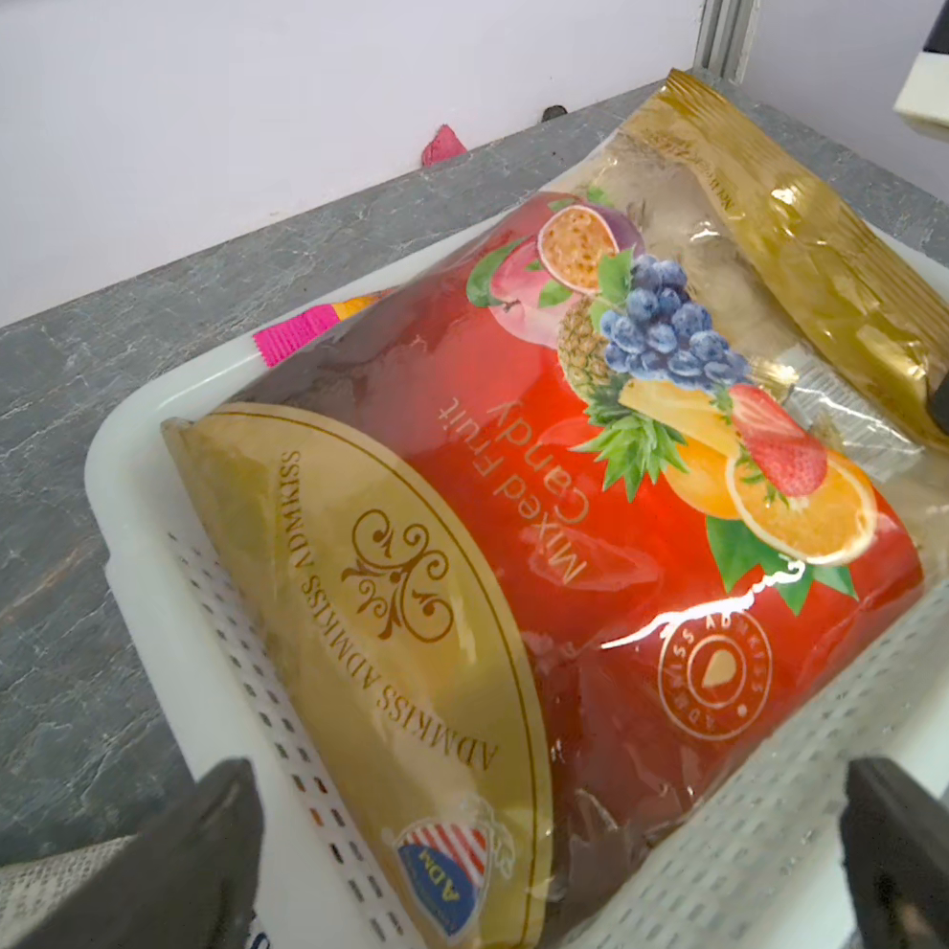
### side-to-side offset of the basket at [719, 885] from fingertips
A) right by 5 cm
B) left by 5 cm
A)

### Forward distance along the approach axis, fingertips to the basket at [719, 885]?
A) 2 cm
B) 5 cm
B)

### What vertical offset, in the gripper frame, lies between the basket at [719, 885] and the gripper's approach axis?
A) down by 10 cm
B) up by 10 cm
A)

